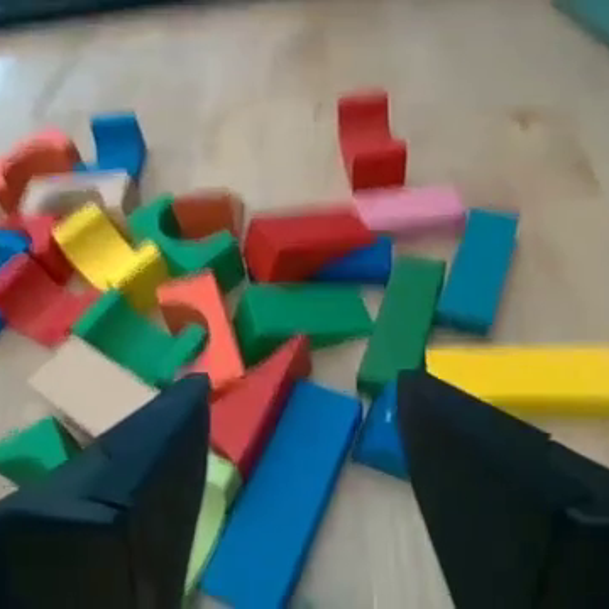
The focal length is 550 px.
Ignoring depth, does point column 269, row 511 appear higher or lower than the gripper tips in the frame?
lower
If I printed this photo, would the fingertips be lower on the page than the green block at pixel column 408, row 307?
yes
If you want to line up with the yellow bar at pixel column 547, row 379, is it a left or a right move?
right
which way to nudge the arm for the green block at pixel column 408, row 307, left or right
right
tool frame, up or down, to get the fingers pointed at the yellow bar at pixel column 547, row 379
down
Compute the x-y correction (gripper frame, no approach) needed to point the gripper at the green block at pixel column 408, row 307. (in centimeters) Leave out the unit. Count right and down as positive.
6.0, 2.9
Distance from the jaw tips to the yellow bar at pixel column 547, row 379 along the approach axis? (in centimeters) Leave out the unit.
10.0
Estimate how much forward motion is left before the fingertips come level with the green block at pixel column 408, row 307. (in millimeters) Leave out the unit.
139
